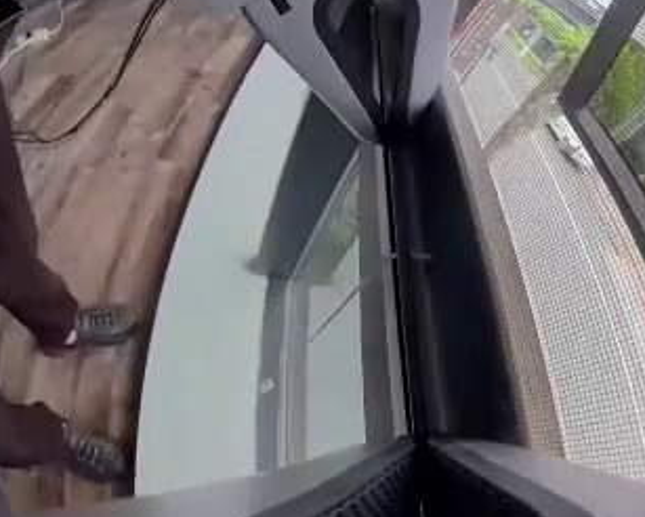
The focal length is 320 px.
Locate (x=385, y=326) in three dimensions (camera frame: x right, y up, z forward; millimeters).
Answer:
(25, -28, 128)

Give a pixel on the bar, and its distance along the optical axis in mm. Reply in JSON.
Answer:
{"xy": [425, 261], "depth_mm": 130}

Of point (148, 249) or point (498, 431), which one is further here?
point (148, 249)

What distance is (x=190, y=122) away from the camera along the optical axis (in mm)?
1451

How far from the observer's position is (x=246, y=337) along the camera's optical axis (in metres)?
0.985

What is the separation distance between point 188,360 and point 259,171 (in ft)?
2.428

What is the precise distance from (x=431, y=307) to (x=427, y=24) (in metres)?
0.135

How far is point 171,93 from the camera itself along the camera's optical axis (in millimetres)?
1510

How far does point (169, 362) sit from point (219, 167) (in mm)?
735

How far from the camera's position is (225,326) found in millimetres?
987

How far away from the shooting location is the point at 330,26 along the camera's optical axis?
0.457ft

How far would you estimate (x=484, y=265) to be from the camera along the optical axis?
0.110 m

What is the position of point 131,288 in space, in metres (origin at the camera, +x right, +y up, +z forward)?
(-0.660, -0.094, 1.076)

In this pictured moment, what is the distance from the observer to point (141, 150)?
4.339 ft

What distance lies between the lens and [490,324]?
102mm

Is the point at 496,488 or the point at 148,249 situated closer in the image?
the point at 496,488

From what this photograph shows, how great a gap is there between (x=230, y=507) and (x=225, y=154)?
54.12 inches

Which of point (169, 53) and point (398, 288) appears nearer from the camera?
point (398, 288)
